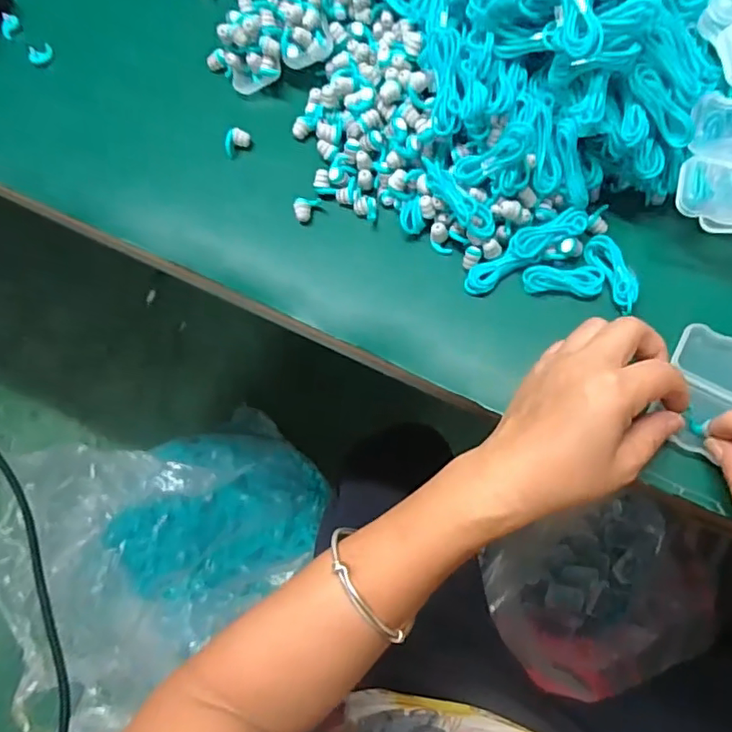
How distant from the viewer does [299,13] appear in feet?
1.366

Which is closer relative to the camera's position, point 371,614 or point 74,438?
point 371,614

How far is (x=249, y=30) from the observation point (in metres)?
0.419

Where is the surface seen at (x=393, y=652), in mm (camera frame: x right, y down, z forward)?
(25, 232, 434)

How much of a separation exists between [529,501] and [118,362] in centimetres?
109.9

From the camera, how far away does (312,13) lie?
1.367ft

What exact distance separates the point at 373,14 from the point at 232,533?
73.0cm

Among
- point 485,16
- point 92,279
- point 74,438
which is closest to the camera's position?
point 485,16

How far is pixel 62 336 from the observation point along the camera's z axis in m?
1.253

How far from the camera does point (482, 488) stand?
276mm

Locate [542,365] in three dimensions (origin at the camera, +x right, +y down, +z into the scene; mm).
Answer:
(100, 1, 305)

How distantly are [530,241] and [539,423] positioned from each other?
0.432 ft

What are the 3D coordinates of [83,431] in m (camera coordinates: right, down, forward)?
(-0.519, 0.132, 1.142)

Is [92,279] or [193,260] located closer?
[193,260]

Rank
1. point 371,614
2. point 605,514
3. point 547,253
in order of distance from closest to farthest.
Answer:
point 371,614 < point 547,253 < point 605,514

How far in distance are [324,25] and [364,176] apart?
0.113 meters

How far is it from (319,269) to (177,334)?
0.881 metres

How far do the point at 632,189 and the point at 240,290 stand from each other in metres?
0.266

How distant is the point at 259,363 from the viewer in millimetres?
1193

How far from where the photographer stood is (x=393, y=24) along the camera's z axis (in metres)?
0.403

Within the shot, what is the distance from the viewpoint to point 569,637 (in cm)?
77.0

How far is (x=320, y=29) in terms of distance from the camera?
1.368 feet

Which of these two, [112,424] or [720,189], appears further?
[112,424]
